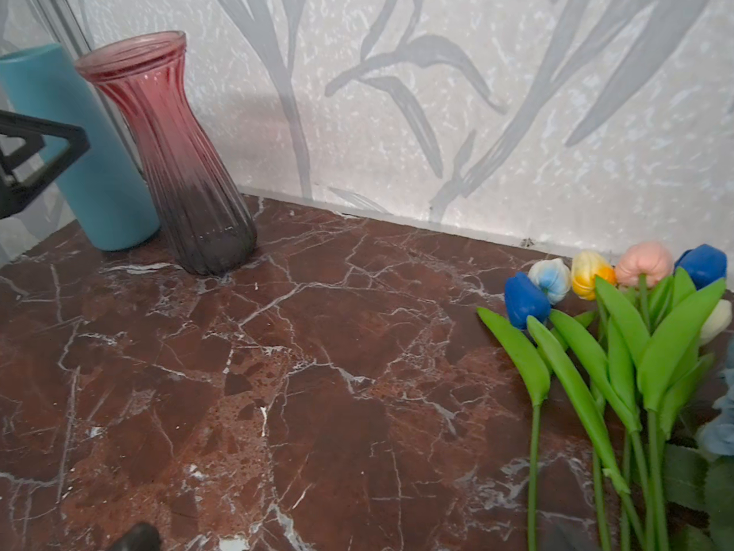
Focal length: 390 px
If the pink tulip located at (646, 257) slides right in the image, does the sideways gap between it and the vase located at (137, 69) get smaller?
no
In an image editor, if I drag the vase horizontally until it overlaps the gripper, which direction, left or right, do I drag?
right
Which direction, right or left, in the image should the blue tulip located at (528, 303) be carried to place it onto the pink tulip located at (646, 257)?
right
